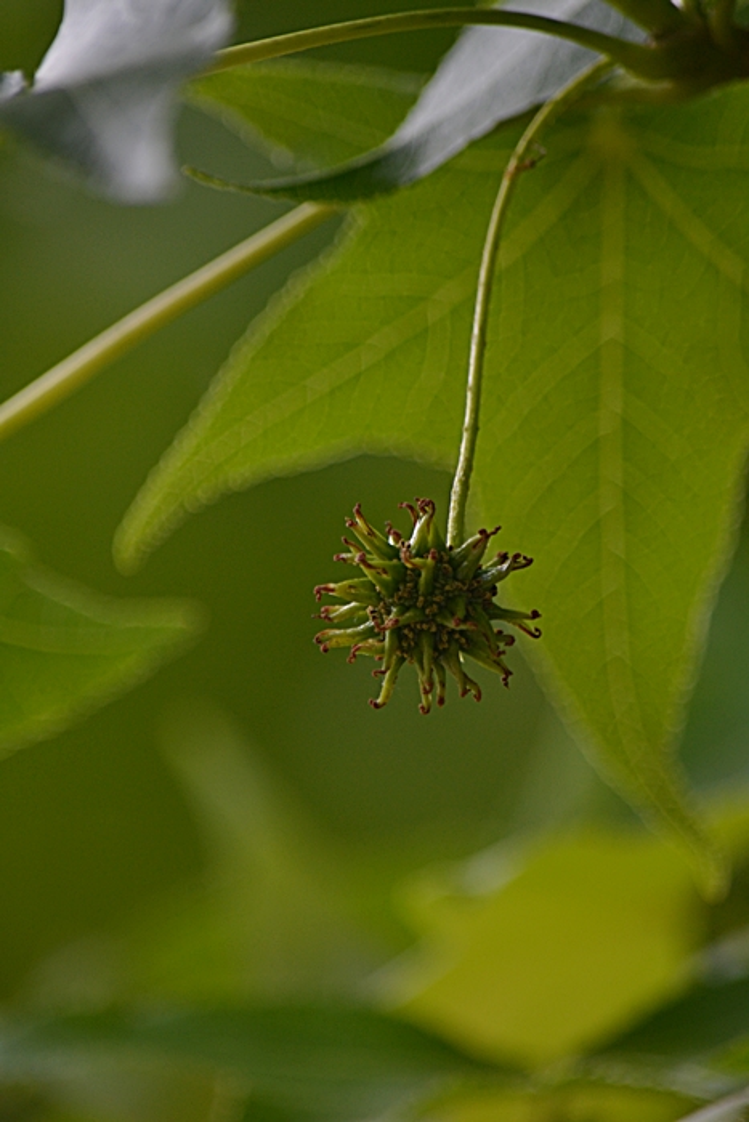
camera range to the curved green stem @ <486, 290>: 27.6 cm.
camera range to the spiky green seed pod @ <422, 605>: 26.7 cm.
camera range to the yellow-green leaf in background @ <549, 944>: 43.9 cm.
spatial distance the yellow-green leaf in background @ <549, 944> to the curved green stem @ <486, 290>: 20.0 cm.
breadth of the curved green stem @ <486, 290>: 0.2 cm.
